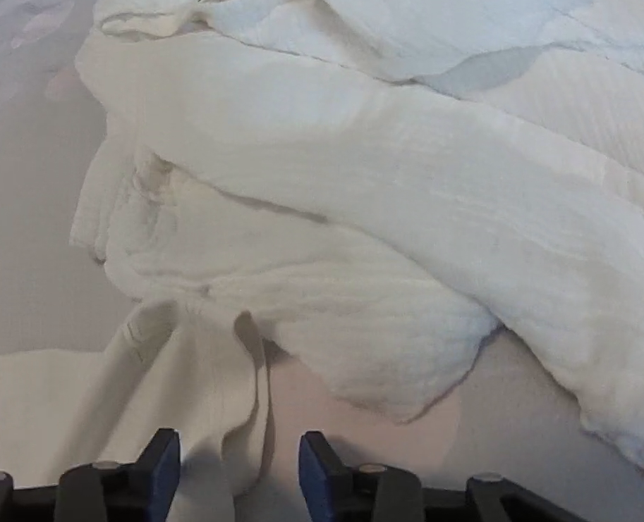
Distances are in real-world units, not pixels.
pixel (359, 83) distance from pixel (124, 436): 16 cm
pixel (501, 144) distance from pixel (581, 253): 5 cm
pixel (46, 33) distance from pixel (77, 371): 33 cm
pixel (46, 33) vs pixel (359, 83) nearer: Pixel (359, 83)
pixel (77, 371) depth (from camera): 19 cm
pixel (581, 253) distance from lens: 14 cm
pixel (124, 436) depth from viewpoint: 16 cm
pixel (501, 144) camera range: 18 cm
